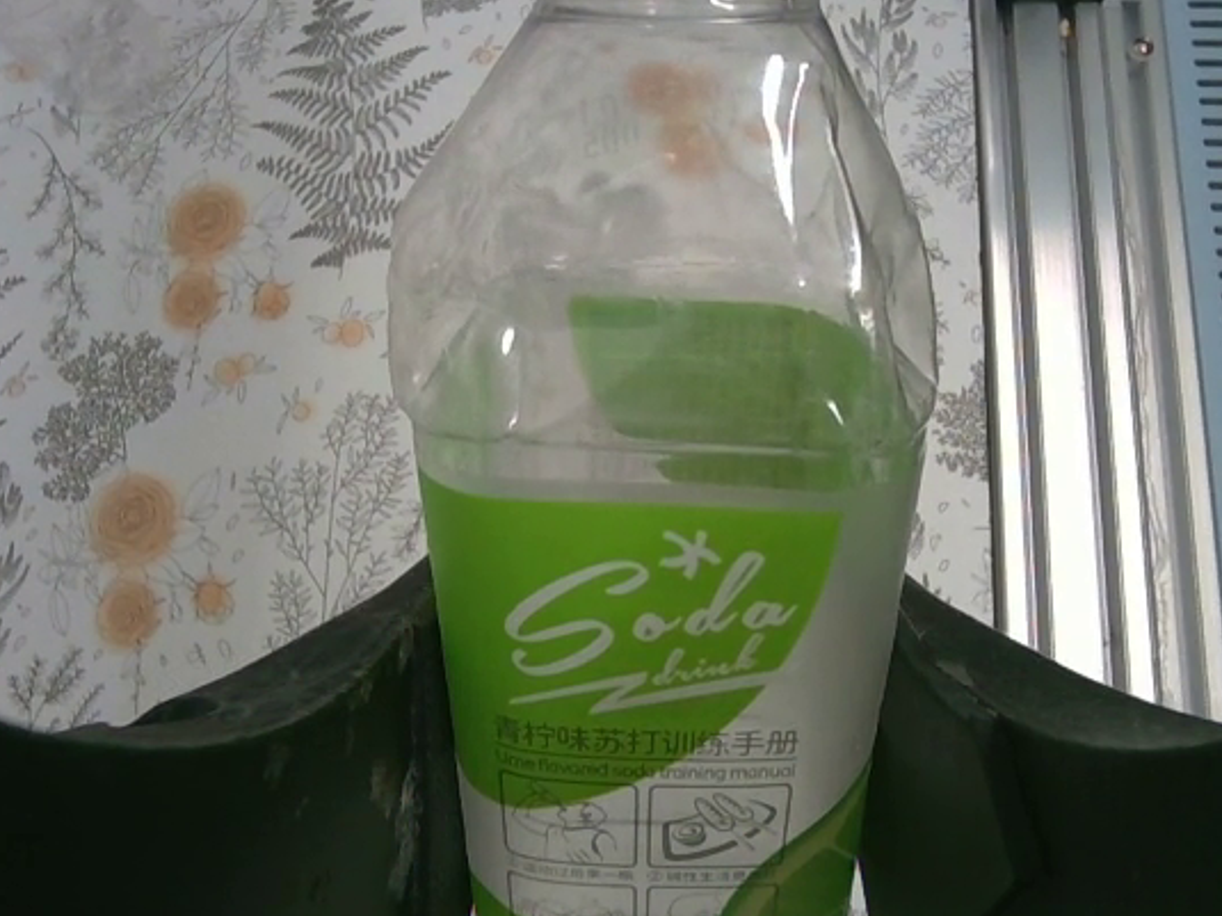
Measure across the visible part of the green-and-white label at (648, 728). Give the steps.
Actual span: about 4.6 cm
Edge pixels: (456, 728), (874, 730)
Span in pixels = sqrt((874 - 456)^2 + (730 - 728)^2) = 418 px
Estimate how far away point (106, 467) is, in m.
0.408
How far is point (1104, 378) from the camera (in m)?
0.393
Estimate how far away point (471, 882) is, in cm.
11.3
